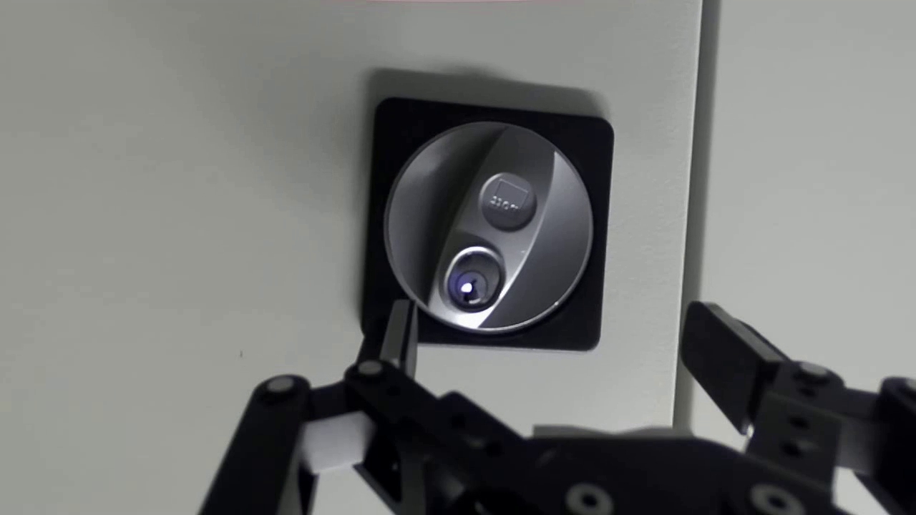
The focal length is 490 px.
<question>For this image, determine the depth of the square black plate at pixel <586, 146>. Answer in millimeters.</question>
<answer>179 mm</answer>
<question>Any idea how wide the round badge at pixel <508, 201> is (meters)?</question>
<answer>0.019 m</answer>
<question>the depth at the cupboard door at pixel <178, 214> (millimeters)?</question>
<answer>168 mm</answer>
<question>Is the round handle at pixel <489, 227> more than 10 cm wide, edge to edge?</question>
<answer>nope</answer>
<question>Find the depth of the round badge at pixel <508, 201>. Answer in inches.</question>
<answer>6.5 in</answer>
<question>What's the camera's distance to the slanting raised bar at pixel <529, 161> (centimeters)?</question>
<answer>16.9 cm</answer>
